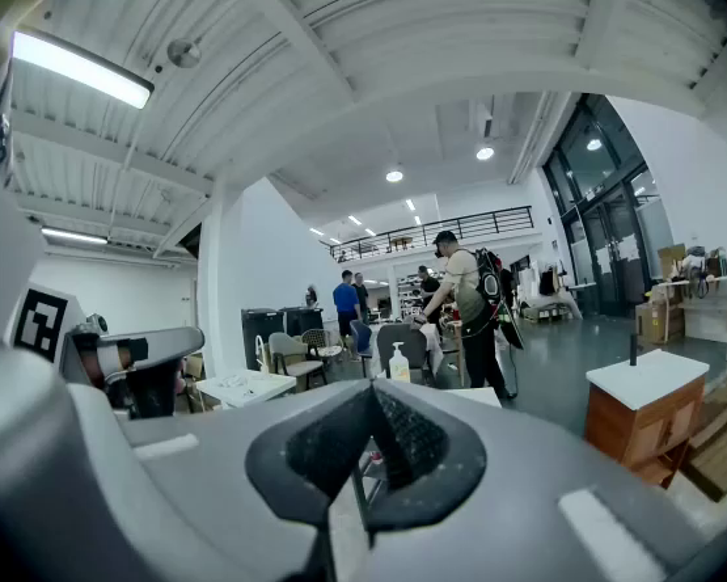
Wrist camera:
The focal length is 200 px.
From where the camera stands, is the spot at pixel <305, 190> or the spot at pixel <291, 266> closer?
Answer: The spot at pixel <291, 266>.
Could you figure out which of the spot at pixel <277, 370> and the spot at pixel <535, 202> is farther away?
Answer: The spot at pixel <535, 202>.
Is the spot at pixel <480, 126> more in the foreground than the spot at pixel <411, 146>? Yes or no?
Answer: Yes.
